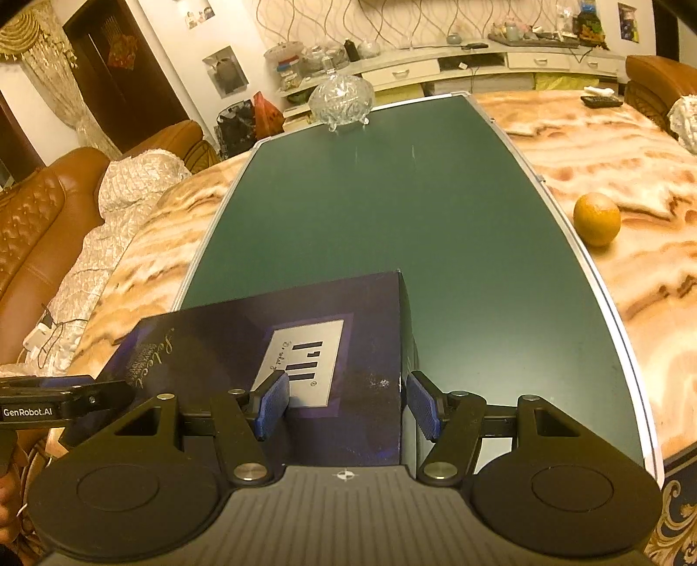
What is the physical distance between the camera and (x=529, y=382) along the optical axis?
0.814 ft

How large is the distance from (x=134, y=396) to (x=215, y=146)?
2.44m

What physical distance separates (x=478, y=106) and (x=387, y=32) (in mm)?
1674

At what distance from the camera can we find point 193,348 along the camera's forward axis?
19.8 centimetres

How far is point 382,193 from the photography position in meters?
0.48

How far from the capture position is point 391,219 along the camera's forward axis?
43.2cm

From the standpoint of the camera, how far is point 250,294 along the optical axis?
16.86 inches

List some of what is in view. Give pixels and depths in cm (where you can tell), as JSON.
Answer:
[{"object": "long white shelf", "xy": [479, 65], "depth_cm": 149.3}, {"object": "brown leather sofa", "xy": [31, 218]}, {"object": "lace cover", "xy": [131, 183]}]

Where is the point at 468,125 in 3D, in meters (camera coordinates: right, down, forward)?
(0.242, -0.344, 0.544)

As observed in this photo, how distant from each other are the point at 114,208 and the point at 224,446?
1.74 meters

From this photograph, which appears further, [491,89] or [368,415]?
[491,89]

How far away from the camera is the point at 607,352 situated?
0.23 m

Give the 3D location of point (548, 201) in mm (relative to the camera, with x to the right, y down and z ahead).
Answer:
(273, -132, 362)

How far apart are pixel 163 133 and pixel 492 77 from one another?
6.347 feet

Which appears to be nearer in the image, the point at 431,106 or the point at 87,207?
the point at 431,106

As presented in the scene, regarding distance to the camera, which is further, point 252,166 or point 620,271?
point 252,166

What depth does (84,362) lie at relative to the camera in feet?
1.64

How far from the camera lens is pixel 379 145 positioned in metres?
0.58
